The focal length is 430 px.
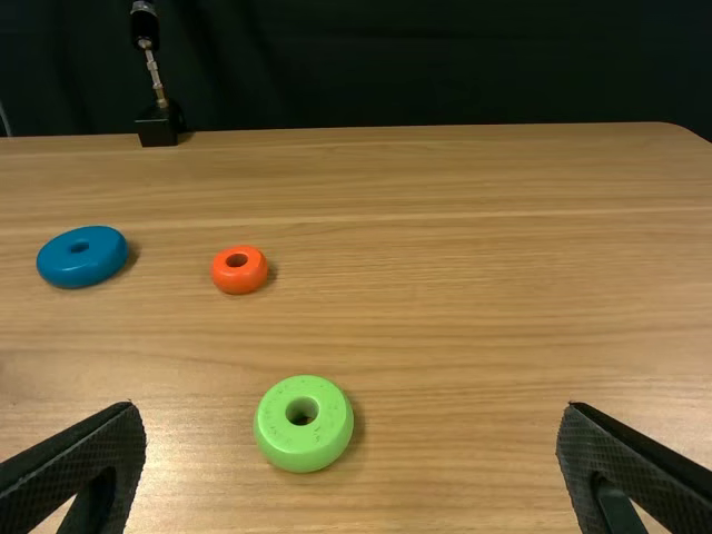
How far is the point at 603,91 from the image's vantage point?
2.127 ft

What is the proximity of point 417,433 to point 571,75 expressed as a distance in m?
0.625

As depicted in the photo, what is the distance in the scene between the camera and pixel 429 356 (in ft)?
0.924

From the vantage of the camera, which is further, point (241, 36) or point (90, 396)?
point (241, 36)

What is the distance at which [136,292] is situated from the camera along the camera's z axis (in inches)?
13.23

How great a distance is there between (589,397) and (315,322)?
179 millimetres

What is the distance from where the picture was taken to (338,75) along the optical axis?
0.655m

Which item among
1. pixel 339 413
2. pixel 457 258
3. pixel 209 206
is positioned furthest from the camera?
pixel 209 206

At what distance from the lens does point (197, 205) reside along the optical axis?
43.6 cm

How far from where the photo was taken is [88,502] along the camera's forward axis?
82 mm

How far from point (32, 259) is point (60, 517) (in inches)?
9.79

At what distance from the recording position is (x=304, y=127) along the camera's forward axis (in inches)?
27.89

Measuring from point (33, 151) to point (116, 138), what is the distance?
9.9 centimetres

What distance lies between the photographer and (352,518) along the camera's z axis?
205 millimetres

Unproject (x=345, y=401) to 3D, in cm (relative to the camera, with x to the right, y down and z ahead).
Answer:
(-0.2, 7.2, 23.5)

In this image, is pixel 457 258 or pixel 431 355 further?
pixel 457 258

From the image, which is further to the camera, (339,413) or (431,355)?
(431,355)

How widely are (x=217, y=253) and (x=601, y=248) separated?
1.084 ft

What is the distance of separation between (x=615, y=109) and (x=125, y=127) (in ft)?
2.542

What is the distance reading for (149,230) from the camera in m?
0.403

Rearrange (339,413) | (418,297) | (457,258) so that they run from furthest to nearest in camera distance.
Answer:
(457,258)
(418,297)
(339,413)

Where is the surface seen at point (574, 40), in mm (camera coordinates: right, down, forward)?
(323, -328, 611)

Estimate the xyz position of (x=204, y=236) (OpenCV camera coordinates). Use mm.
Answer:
(-132, -30, 393)
